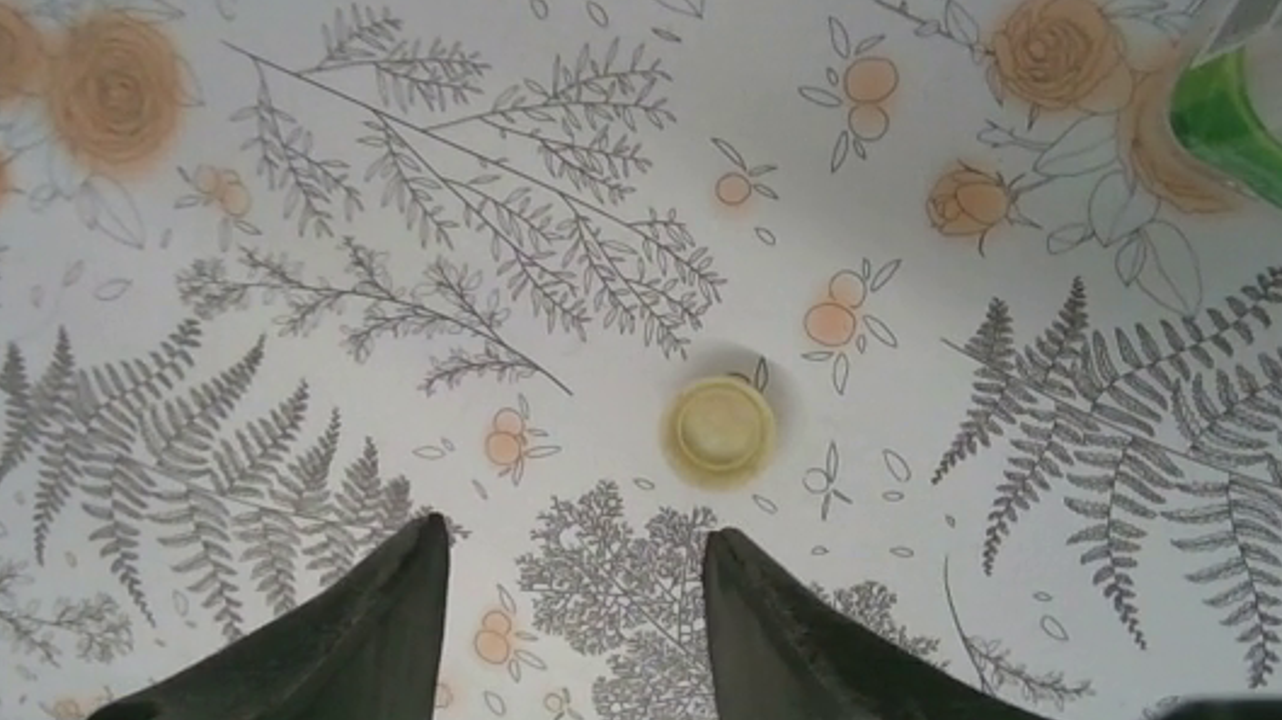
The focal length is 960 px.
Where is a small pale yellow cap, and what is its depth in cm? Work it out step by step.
Pixel: (725, 427)
Edge pixels: (722, 376), (722, 486)
Size in pixels = 486 - 376 = 110 px
Real size ≈ 3.0 cm
Depth = focal length * real size / size in pixels = 960 * 3.0 / 110 = 26.2 cm
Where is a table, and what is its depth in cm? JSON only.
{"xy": [166, 328], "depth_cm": 28.5}
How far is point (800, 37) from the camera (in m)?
0.238
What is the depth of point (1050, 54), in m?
0.228
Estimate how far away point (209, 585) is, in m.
0.297
